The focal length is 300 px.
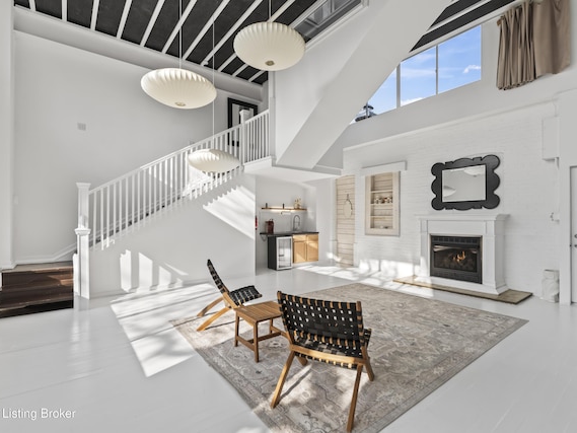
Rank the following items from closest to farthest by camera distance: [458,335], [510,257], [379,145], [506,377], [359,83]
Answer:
[506,377] < [458,335] < [359,83] < [510,257] < [379,145]

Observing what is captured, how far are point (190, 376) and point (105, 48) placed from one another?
727cm

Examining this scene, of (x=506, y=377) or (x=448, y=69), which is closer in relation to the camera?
(x=506, y=377)

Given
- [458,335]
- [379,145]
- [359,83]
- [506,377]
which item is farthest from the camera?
[379,145]

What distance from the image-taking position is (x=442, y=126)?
248 inches

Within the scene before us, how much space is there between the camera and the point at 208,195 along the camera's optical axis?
21.0ft

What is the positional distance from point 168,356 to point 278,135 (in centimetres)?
438

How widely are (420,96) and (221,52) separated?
4.76 m

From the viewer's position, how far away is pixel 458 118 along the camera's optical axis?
5.89 metres

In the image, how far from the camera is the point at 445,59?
20.3ft

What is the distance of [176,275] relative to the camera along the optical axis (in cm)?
594

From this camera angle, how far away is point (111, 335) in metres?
3.50

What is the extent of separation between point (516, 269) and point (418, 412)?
15.7 ft

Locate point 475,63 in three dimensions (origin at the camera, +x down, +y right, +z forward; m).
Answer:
(-2.98, 3.62, 5.79)

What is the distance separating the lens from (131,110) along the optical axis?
6.74m

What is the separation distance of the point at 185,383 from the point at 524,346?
3.52 m

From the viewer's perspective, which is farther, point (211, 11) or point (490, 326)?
point (211, 11)

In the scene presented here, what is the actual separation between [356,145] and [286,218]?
3.07m

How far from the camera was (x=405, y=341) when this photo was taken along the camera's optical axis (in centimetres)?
337

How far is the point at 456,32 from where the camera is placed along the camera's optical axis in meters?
5.98

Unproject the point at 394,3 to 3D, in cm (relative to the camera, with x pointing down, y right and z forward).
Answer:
(-253, 126, 353)

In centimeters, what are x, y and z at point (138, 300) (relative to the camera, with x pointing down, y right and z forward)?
(141, -251, 493)

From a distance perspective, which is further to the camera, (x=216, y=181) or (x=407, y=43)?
(x=216, y=181)
